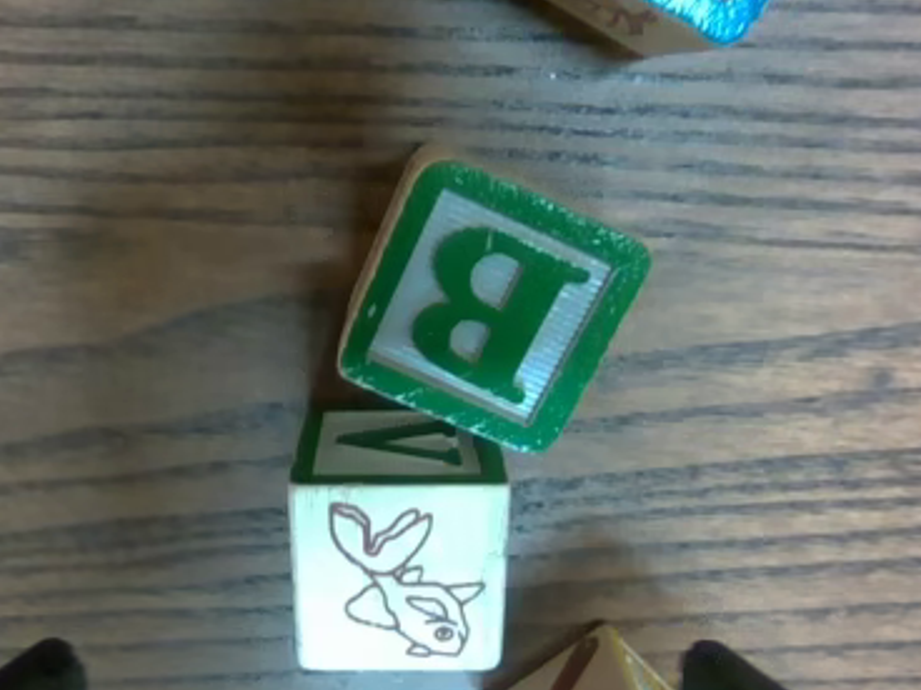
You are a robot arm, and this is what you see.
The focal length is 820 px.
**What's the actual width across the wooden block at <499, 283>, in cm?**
About 3.0 centimetres.

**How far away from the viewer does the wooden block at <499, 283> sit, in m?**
Roughly 0.096 metres from the viewpoint.

